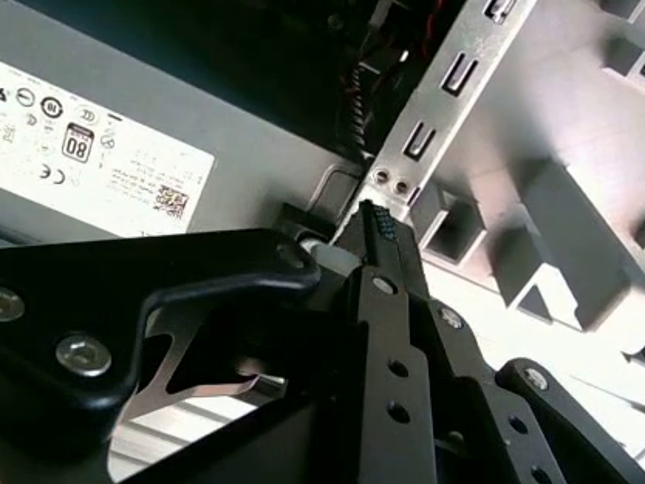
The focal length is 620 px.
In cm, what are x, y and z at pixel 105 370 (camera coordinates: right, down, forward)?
(-2.7, 1.6, 7.5)

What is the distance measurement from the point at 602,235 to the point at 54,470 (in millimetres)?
262

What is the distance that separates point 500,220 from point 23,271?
0.33 meters

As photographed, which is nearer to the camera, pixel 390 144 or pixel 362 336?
pixel 362 336

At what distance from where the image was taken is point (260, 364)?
0.369ft

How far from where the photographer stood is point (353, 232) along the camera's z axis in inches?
6.26

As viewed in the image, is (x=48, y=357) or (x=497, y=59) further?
(x=497, y=59)

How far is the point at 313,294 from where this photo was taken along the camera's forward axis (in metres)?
0.12

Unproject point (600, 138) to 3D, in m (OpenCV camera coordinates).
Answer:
(0.159, -0.059, 0.350)

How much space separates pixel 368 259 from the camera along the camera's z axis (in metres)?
0.14

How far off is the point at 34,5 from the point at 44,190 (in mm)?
59

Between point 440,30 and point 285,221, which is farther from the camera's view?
point 285,221

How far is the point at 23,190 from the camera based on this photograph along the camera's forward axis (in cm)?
21.0

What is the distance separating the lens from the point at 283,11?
0.32 metres

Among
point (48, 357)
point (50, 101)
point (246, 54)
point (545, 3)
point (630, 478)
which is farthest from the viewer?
point (545, 3)

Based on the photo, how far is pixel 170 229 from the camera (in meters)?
0.22

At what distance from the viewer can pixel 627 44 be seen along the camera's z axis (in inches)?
12.70

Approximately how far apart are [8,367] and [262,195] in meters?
0.14

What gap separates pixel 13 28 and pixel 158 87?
0.04 m

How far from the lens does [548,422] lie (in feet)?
0.35

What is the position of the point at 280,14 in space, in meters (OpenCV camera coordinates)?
(-0.021, -0.114, 0.316)

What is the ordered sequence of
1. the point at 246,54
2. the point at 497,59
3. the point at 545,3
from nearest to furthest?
the point at 497,59 < the point at 246,54 < the point at 545,3

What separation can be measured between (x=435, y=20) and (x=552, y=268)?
211 mm
